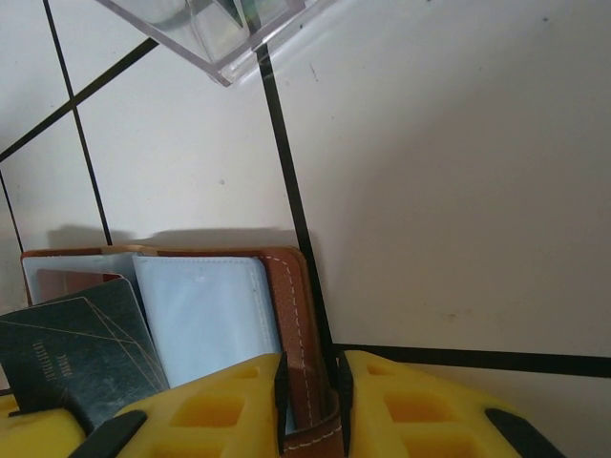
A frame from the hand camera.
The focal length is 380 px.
depth of the dark grey credit card near (81, 348):
0.135 metres
the spot at pixel (203, 391) camera distance:
0.071 metres
closer to viewer the spot at pixel (408, 234) vs the spot at pixel (580, 72):
the spot at pixel (580, 72)
measured depth of the spot at pixel (36, 393):
0.136 metres
depth reading for the spot at pixel (31, 216):
0.199 metres
